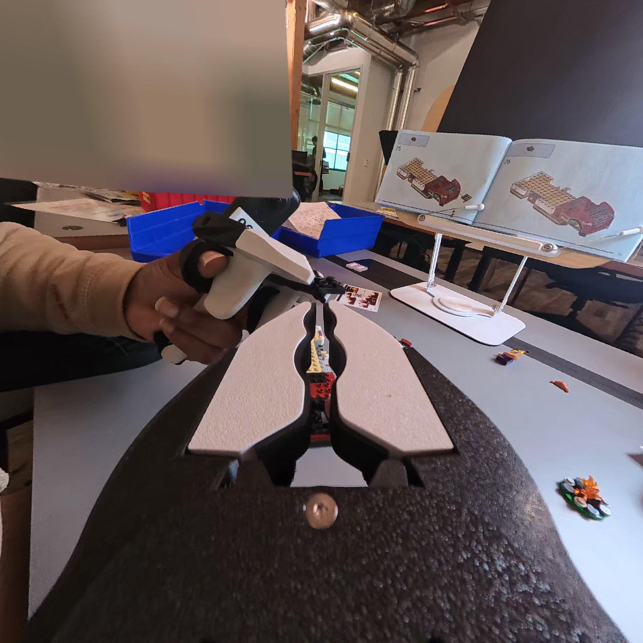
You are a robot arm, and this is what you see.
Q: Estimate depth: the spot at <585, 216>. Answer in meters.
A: 0.35
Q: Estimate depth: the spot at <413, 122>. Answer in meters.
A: 4.57
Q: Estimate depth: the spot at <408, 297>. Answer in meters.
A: 0.56
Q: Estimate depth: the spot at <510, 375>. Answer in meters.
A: 0.37
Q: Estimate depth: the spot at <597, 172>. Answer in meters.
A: 0.35
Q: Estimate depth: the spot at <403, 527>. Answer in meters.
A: 0.05
